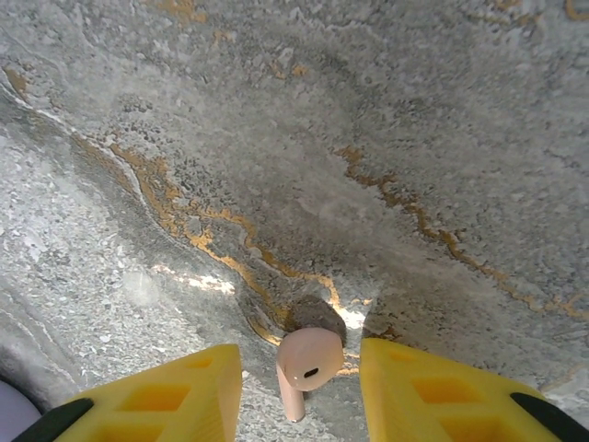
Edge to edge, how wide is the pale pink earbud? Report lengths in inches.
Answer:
0.5
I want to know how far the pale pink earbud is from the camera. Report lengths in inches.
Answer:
3.5
